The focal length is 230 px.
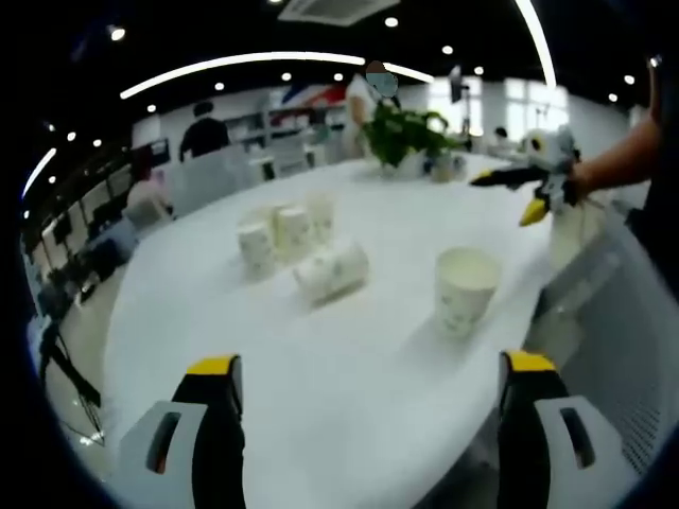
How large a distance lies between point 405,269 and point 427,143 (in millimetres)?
608

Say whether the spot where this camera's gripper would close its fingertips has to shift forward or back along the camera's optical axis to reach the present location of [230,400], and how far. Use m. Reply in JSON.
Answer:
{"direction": "back", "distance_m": 0.058}

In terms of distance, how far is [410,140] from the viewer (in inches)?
27.99

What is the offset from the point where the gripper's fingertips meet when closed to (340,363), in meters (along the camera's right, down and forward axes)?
(-0.019, 0.055, 0.090)

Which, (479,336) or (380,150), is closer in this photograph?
(479,336)

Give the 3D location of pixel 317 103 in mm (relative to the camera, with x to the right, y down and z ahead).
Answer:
(-1128, -4048, 4733)

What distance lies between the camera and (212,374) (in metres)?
0.074

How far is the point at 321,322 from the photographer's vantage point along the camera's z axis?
26.4 cm

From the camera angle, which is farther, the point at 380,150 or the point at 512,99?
the point at 512,99

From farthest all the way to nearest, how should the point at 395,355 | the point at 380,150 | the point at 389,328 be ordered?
the point at 380,150 → the point at 389,328 → the point at 395,355

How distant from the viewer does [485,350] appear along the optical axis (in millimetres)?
203

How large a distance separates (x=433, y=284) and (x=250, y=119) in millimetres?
5422

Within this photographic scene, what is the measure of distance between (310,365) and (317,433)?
0.076 m

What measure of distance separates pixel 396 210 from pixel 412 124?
1.227 feet

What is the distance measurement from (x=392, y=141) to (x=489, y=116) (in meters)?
5.249

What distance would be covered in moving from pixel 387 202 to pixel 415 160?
305 millimetres

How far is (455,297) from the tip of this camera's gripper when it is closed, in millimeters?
104

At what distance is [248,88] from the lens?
138.30 inches

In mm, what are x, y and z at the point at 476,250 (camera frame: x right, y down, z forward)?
(118, -10, 210)

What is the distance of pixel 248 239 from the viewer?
0.309 metres

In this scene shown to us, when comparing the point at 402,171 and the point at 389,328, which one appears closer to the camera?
the point at 389,328

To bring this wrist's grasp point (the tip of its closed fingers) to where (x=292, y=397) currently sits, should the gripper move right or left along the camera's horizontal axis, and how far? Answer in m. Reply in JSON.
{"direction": "left", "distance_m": 0.064}

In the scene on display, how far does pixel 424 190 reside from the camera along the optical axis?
69.9 centimetres

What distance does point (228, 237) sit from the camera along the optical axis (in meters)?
0.517

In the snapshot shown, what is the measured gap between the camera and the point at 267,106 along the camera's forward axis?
401.2 centimetres

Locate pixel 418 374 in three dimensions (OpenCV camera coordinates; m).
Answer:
(0.055, 0.111, 0.194)

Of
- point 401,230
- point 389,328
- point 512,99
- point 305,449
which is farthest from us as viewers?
point 512,99
